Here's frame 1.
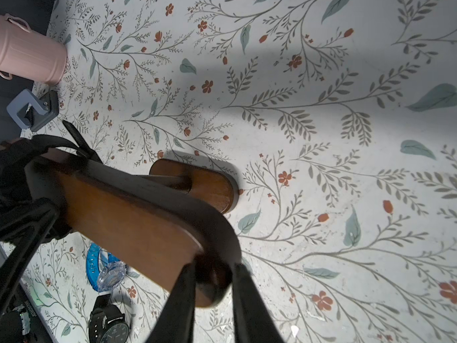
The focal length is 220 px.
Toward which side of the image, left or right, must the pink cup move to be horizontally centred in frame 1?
Right

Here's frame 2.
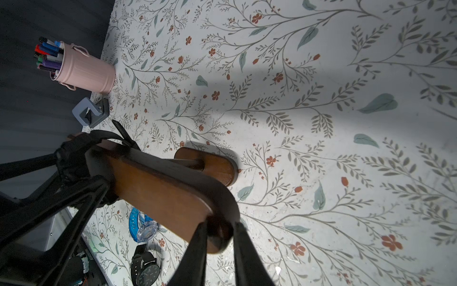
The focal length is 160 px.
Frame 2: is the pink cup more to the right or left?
Left

